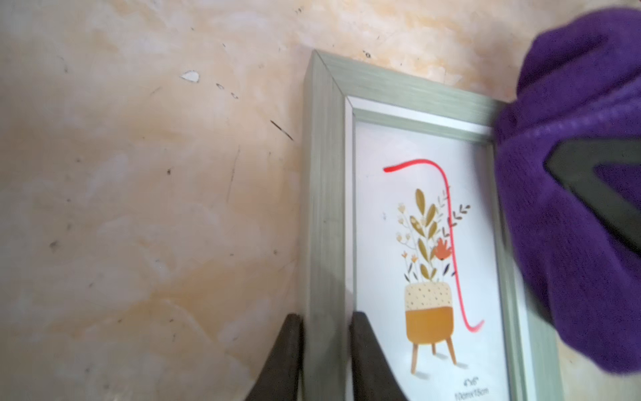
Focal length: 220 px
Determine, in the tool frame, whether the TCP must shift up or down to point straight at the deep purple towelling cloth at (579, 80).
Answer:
up
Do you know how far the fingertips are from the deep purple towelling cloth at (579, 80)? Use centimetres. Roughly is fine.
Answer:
approx. 15 cm
